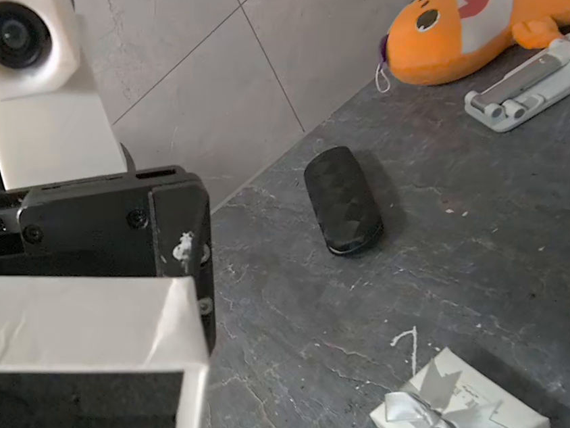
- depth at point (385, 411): 362 millimeters
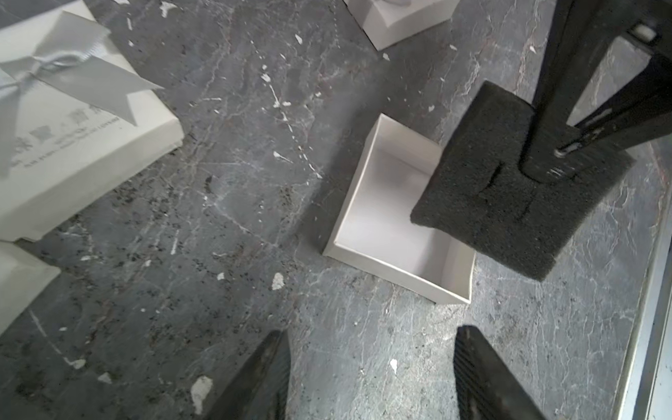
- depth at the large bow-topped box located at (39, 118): 149 millimeters
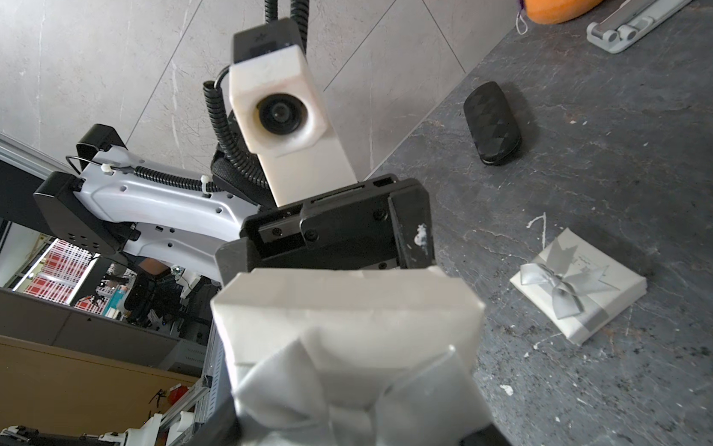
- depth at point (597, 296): 247 millimeters
